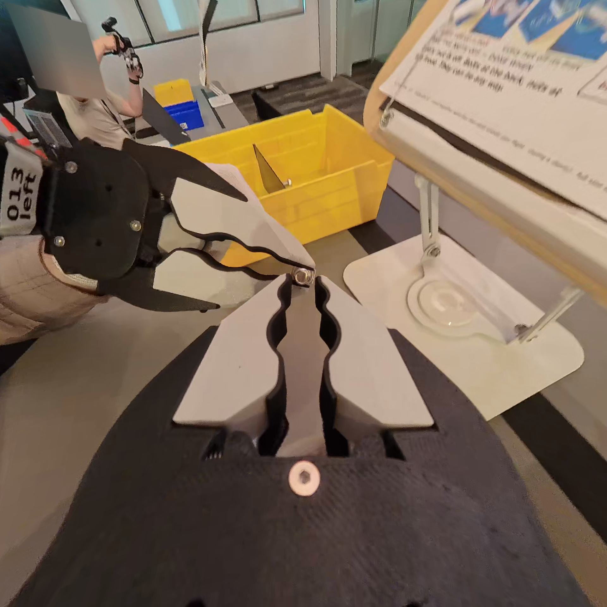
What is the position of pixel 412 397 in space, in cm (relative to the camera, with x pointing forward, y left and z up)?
(7.0, -3.0, -2.6)

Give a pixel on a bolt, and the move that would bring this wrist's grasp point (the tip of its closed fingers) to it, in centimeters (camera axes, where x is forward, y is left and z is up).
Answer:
[303,275], offset (0.2, 0.1, 0.2)

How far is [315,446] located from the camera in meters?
0.23

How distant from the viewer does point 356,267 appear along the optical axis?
349 mm

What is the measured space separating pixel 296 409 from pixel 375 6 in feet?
19.30

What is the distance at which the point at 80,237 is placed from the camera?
143mm

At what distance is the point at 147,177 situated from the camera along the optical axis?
0.14 metres

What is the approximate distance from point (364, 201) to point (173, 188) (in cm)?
28.9

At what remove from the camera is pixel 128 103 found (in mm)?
1380

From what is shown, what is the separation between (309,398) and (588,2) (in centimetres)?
32.4

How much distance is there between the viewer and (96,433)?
0.26 meters

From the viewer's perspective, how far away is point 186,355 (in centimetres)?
8.2

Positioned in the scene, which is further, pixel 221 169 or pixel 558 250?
pixel 221 169

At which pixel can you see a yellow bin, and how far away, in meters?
(331,210), 0.357 meters

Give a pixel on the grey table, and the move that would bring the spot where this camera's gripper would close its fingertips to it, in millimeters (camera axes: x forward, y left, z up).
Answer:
(98, 361), offset (157, 249, -85)

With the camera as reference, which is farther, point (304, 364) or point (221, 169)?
point (304, 364)

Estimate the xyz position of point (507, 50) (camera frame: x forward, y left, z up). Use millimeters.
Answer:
(165, -132, 163)

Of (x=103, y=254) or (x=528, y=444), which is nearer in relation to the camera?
(x=103, y=254)

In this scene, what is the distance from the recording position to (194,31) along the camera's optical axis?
359.9 cm

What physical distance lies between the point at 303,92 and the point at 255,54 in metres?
0.91
